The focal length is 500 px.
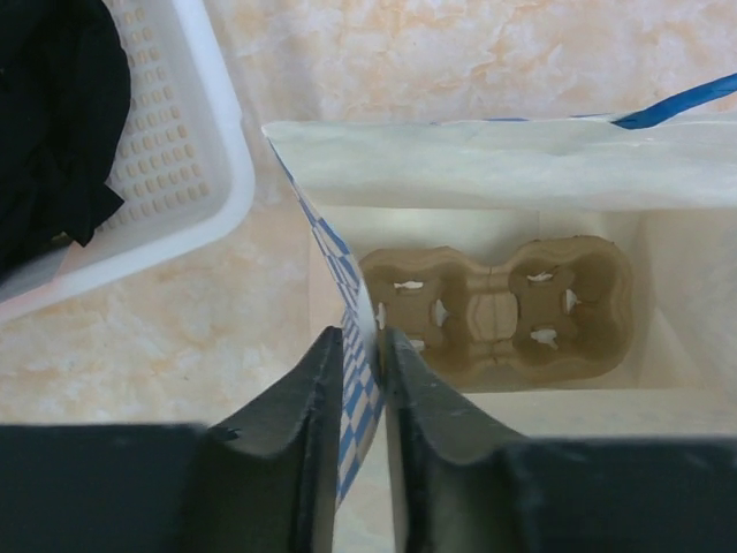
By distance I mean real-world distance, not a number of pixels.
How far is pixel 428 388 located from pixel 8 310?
285 millimetres

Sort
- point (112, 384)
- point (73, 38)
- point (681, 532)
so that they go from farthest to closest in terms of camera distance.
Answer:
point (112, 384) → point (73, 38) → point (681, 532)

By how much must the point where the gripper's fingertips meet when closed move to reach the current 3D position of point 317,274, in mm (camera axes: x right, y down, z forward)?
(-40, -21, 251)

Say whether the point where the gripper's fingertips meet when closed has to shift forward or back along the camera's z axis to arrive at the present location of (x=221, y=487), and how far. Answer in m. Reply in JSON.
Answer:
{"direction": "back", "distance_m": 0.114}

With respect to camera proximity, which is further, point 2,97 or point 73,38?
point 73,38

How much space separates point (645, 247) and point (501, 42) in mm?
201

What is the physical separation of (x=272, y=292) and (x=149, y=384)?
12.2 cm

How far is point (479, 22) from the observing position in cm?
40.5

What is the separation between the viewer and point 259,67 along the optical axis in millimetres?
393

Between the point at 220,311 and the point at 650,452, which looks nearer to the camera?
the point at 650,452

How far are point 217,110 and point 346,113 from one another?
0.441 ft

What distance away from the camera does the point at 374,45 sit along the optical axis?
1.309 ft

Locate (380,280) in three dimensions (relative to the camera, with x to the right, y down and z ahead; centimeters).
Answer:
(0.9, 0.3, 37.5)

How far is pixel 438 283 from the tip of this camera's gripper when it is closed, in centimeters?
23.6

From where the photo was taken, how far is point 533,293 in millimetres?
401

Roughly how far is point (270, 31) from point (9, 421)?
370 millimetres

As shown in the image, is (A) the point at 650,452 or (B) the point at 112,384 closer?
(A) the point at 650,452

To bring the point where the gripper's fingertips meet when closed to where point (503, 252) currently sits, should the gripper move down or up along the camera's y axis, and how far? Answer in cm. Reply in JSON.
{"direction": "up", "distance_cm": 3.9}

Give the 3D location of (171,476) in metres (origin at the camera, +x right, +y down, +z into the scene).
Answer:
(-0.012, 0.013, 0.031)

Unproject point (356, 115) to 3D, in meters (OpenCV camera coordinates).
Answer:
(-0.010, -0.129, 0.399)

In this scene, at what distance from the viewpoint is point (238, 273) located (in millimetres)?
395

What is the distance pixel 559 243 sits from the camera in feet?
1.27

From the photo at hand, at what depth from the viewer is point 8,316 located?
11.11 inches

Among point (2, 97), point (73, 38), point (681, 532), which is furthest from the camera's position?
point (73, 38)

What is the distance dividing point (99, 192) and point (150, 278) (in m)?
0.07

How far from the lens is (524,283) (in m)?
0.40

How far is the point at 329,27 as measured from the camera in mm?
396
